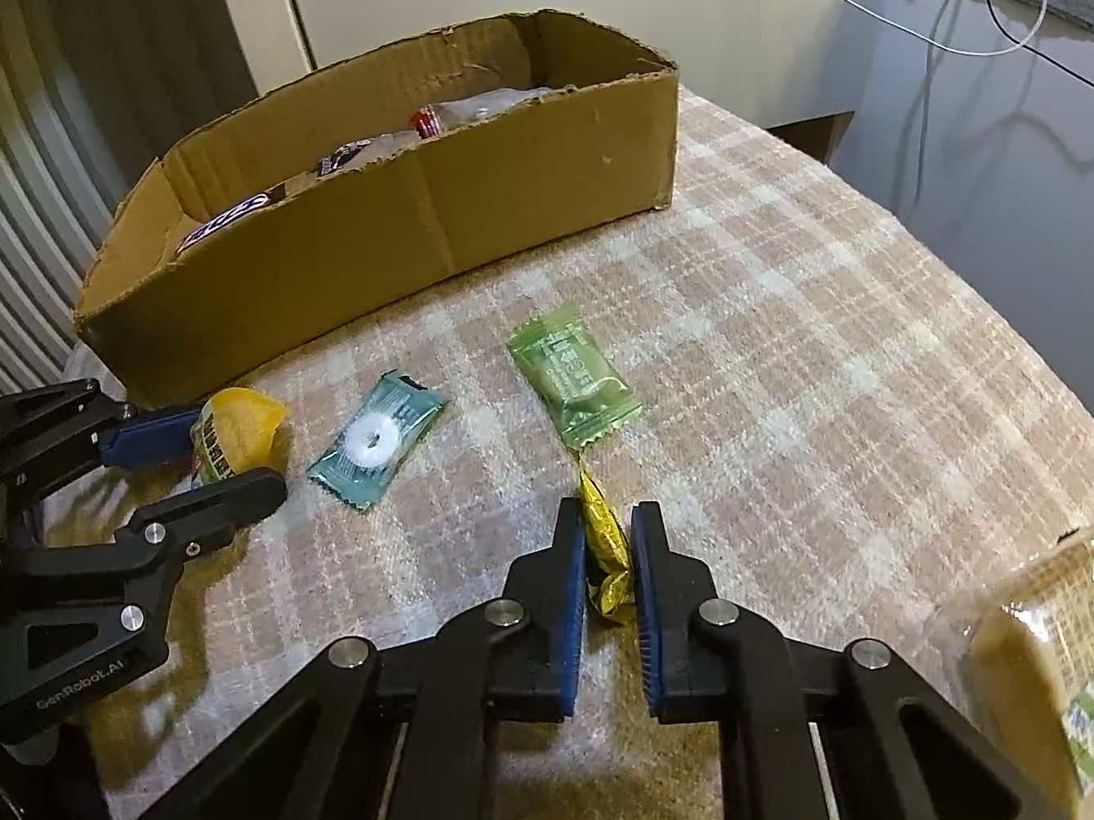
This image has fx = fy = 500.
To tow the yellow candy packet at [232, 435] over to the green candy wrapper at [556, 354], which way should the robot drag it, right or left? Right.
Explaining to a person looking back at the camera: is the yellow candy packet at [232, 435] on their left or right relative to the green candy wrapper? Right.
